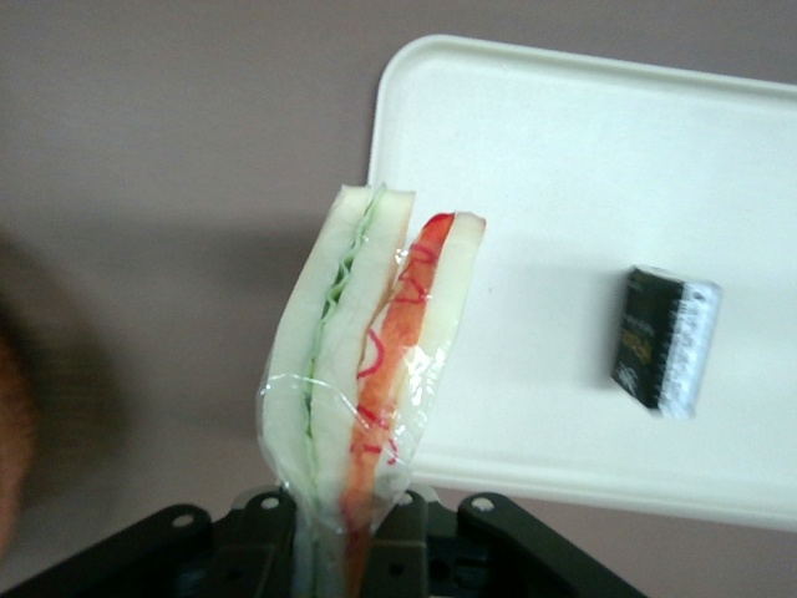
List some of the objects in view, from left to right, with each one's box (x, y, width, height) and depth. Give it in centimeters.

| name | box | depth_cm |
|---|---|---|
| white tray | [369, 36, 428, 493] | 28.5 |
| small black box | [611, 267, 110, 150] | 24.8 |

